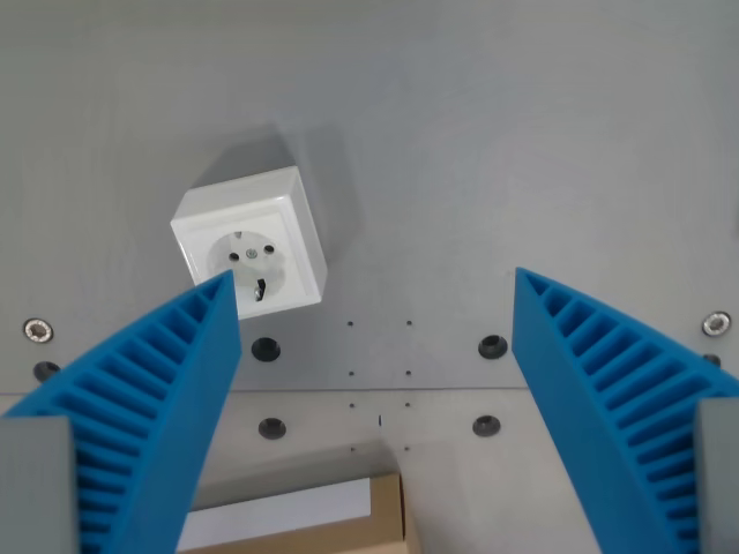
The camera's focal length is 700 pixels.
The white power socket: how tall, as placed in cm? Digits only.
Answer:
5.0
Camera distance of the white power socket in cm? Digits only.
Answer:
34.2
